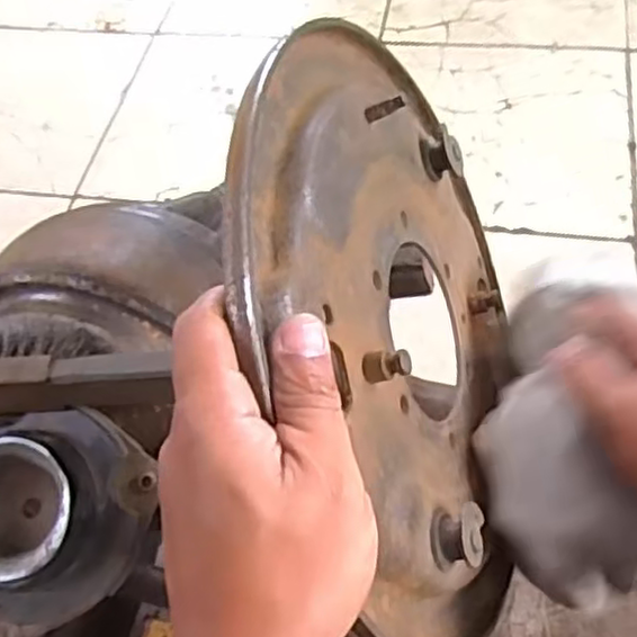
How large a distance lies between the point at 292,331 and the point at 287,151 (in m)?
0.088

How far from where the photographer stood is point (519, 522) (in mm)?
370

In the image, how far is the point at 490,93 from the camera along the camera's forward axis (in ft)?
3.826

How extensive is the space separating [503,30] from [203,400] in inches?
45.25

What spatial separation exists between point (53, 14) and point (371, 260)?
1.172 metres

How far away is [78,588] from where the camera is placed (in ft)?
1.433

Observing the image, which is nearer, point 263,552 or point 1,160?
point 263,552

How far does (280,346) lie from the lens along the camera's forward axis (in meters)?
0.251

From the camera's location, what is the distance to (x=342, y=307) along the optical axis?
306 mm

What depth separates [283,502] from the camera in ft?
0.736

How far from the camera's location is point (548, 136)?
3.626 ft

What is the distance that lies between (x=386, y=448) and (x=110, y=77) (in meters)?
1.030

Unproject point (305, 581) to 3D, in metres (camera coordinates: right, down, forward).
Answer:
(-0.004, 0.077, 0.225)

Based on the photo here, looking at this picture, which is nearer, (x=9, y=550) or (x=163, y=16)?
(x=9, y=550)

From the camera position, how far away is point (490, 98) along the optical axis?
3.811 ft

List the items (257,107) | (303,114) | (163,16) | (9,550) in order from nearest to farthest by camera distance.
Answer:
1. (257,107)
2. (303,114)
3. (9,550)
4. (163,16)

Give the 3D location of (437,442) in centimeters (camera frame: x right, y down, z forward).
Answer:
(5.7, 5.9, 36.5)

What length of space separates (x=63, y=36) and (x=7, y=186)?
308 millimetres

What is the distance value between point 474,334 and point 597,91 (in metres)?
0.830

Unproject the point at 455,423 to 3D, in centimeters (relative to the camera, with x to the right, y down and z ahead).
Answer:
(7.0, 5.4, 39.2)

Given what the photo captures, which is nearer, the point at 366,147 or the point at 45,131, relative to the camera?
the point at 366,147

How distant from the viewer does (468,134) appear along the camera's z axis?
1.117 metres

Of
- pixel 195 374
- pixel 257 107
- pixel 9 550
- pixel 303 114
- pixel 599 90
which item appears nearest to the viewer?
pixel 195 374
